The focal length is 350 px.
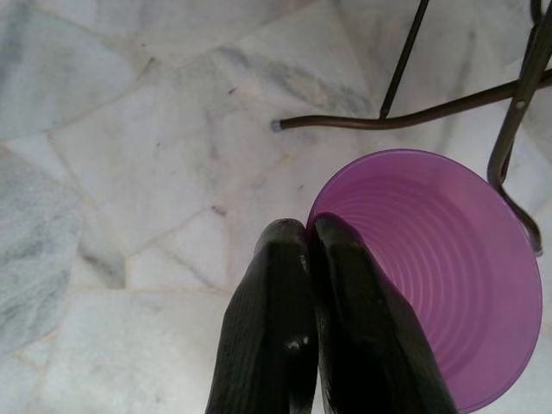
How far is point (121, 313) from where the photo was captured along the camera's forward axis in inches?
26.17

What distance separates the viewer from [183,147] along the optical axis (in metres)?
0.763

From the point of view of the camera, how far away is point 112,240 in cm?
69.7

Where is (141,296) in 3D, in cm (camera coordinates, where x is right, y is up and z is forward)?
(-26.4, -17.0, 67.5)

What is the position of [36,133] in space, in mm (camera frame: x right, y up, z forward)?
(-523, 161, 754)

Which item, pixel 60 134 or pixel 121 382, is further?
pixel 60 134

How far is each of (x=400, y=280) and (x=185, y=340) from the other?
24.07 inches

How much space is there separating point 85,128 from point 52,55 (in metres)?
0.219

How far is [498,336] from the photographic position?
104mm

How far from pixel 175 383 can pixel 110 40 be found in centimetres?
77.0

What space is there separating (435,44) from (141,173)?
2.601 feet

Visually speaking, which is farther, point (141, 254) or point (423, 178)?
point (141, 254)

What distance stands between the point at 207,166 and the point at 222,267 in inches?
8.63

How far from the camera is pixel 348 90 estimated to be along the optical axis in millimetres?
845

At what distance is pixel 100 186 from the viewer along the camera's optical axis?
0.724m

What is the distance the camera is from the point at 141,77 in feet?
2.647

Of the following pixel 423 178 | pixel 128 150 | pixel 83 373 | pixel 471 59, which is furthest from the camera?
pixel 471 59

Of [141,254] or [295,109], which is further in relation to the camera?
[295,109]

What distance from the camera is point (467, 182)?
116mm

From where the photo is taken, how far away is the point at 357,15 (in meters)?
0.905

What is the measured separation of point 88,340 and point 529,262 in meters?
0.727

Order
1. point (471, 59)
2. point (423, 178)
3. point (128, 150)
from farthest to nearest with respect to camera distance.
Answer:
point (471, 59)
point (128, 150)
point (423, 178)

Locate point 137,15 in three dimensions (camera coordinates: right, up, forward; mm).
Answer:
(-343, 466, 845)
